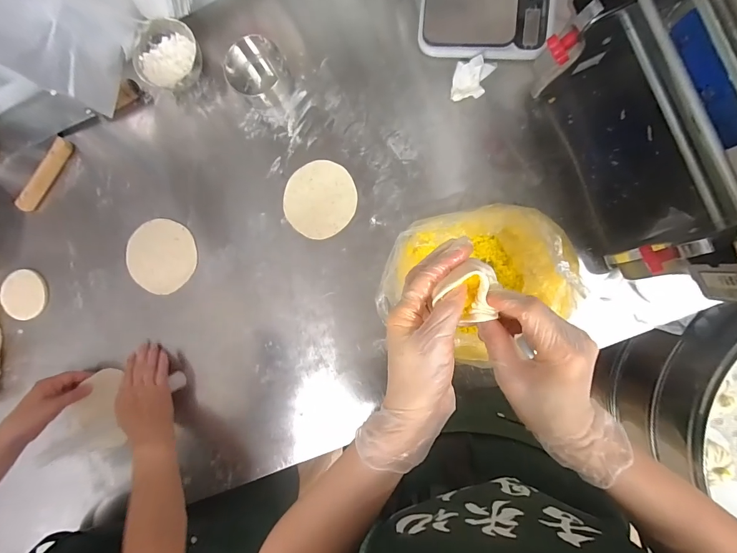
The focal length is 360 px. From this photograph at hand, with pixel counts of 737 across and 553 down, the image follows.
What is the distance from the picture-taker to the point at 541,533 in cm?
25.1

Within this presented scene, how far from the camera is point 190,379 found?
642mm

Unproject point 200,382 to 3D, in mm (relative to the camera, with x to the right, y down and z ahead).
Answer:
(-304, 191, 645)

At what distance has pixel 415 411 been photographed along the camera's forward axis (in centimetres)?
27.1

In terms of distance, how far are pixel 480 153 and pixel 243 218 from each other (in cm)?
41.2

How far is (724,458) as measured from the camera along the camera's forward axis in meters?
0.551

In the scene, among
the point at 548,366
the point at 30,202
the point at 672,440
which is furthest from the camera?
the point at 30,202

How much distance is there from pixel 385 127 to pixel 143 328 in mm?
559

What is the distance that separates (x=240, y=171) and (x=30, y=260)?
17.55 inches

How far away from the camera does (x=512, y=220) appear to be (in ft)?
1.533

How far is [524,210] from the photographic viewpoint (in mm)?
451

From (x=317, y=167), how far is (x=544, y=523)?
538 millimetres

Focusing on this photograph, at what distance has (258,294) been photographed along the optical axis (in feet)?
2.016

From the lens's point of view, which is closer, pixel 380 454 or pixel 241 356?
pixel 380 454

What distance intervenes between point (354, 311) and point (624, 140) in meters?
0.512

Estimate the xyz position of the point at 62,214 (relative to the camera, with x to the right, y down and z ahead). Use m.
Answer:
(-0.565, -0.115, 0.657)

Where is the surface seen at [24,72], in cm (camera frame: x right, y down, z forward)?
(-47.9, -28.5, 49.6)

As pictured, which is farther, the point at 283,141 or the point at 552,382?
the point at 283,141

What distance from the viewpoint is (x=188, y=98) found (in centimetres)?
65.2

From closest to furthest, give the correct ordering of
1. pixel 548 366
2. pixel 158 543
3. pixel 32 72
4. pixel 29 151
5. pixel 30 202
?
pixel 548 366 < pixel 158 543 < pixel 32 72 < pixel 30 202 < pixel 29 151

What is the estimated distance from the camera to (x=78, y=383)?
0.616 m

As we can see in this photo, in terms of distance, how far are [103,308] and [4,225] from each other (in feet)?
0.978

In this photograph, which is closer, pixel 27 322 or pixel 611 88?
pixel 611 88
